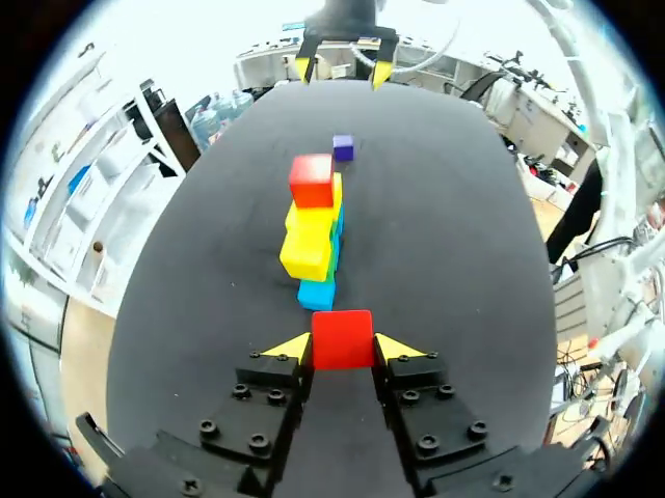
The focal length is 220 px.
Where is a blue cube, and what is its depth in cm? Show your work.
Position in the image: (315, 295)
Endpoints: (297, 294), (334, 294)
Apparent span = 334 − 297 = 37 px
Real span ≈ 3.4 cm
Depth = focal length × real span ÷ apparent span = 220 × 3.4 ÷ 37 = 20.2 cm
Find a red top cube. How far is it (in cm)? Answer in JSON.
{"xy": [310, 178], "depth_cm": 14.6}
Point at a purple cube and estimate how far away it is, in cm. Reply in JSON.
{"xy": [343, 142], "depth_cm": 30.9}
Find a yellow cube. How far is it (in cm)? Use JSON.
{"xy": [306, 251], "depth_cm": 15.3}
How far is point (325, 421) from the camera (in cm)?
16.8
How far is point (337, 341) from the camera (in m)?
0.105
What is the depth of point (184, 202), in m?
0.310
